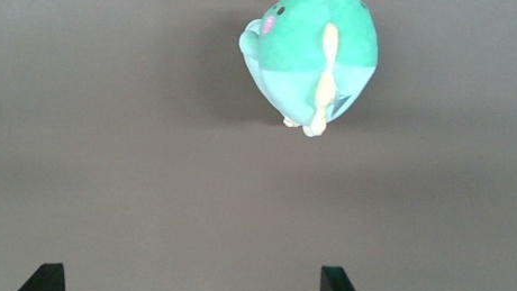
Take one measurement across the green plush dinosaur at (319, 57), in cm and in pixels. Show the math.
Actual size ≈ 10.5 cm
Edge pixels: (278, 2), (353, 102)
Size in pixels = √((353 - 278)² + (102 - 2)²) = 125 px
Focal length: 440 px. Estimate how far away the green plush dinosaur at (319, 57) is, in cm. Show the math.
Depth = focal length × actual size / size in pixels = 440 × 10.5 / 125 = 37.0 cm
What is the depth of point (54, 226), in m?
0.577
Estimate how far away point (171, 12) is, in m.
0.516
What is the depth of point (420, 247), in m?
0.572
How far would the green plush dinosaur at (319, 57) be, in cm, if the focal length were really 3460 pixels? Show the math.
Depth = focal length × actual size / size in pixels = 3460 × 10.5 / 125 = 290.6 cm
